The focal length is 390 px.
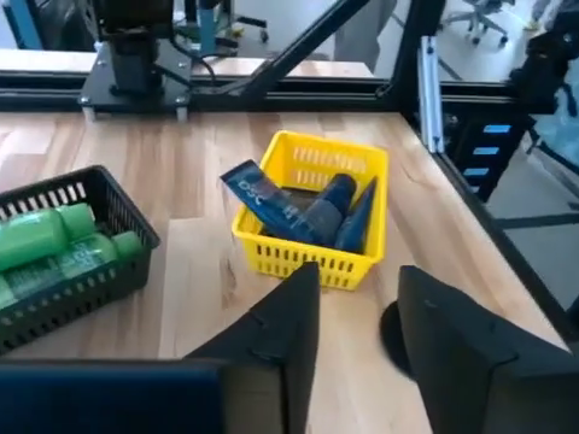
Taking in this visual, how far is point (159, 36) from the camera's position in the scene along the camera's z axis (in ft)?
1.55

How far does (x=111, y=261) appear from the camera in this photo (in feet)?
0.91

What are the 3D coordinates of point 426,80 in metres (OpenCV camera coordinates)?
(0.182, -0.182, 0.506)

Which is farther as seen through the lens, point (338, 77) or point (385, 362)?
point (338, 77)

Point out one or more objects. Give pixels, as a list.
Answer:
- dark navy tubes [311,207]

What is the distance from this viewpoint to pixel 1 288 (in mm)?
252

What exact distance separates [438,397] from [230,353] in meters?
0.04

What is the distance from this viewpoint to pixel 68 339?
0.931 feet

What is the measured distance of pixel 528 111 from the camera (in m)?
0.60

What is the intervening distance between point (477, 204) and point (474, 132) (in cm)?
23.2

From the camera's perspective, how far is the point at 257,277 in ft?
1.09

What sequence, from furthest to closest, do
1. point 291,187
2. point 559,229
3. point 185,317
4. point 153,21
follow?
1. point 559,229
2. point 153,21
3. point 291,187
4. point 185,317

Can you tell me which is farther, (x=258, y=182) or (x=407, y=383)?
(x=258, y=182)

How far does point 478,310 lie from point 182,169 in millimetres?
399

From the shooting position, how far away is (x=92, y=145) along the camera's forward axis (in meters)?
0.46

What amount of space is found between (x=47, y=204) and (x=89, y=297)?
3.81 inches

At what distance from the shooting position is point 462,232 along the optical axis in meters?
0.39

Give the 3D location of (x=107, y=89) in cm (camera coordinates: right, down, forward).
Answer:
(-22.3, -15.7, 50.3)
